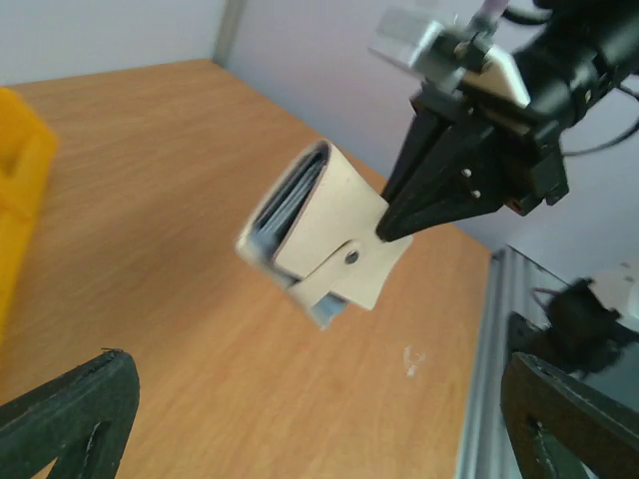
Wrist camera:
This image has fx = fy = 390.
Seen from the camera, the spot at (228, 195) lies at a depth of 21.0 inches.
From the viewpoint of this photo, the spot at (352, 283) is 9.4 inches away.
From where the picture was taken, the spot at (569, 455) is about 3.0 inches away.
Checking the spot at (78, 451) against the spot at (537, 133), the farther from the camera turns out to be the spot at (537, 133).
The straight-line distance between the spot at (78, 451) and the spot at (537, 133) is 8.5 inches.
